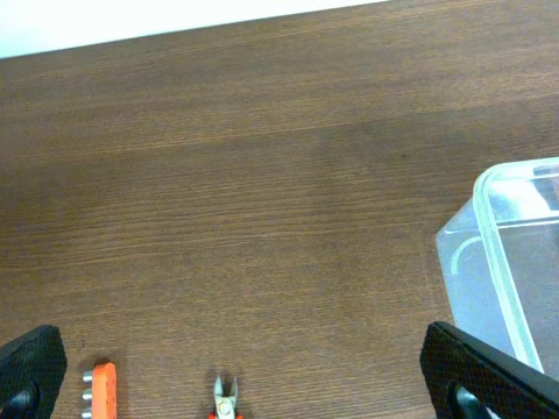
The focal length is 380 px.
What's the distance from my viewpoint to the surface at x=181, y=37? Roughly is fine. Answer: It's 40 centimeters away.
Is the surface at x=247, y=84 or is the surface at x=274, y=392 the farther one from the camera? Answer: the surface at x=247, y=84
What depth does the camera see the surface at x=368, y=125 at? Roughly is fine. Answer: 36 centimeters.
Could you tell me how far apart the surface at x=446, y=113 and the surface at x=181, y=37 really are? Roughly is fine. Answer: Just about 28 centimeters.
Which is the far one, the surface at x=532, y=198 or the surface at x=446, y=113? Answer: The surface at x=446, y=113 is the farther one.
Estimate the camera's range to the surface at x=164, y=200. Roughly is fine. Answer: The surface at x=164, y=200 sits about 34 centimeters away.
